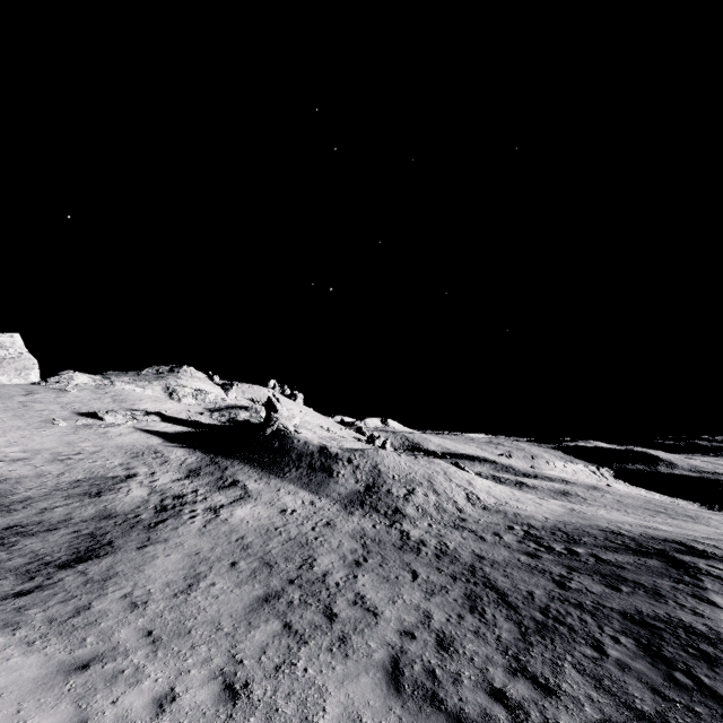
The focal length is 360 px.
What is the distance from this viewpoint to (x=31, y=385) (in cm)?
3672

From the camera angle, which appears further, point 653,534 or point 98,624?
point 653,534

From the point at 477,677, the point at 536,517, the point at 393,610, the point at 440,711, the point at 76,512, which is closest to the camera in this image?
the point at 440,711

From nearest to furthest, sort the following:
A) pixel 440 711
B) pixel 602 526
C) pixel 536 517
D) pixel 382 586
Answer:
pixel 440 711 < pixel 382 586 < pixel 602 526 < pixel 536 517

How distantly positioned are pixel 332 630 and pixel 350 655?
3.32 ft

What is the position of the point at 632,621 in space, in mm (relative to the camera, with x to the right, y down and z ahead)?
(6900, 6640, 9219)

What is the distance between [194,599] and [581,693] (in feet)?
29.1

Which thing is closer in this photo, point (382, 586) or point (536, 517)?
point (382, 586)

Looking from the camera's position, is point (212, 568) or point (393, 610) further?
point (212, 568)

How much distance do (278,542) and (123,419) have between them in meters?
26.1

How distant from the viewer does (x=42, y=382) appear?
124 ft

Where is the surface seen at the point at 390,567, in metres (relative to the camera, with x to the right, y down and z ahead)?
(1.00, 7.18, 12.59)

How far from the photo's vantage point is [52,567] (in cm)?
1052

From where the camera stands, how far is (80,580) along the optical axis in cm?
987

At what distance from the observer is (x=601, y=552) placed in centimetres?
1470

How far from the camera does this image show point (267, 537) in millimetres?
14594

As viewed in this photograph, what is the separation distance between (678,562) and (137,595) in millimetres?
18190

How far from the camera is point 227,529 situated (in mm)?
15180

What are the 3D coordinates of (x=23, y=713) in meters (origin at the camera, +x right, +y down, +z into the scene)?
(-5.01, 5.21, 5.35)

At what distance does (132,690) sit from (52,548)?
858 centimetres

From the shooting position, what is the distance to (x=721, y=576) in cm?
1218

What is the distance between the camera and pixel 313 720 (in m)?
5.80

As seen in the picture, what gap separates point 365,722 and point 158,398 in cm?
4607
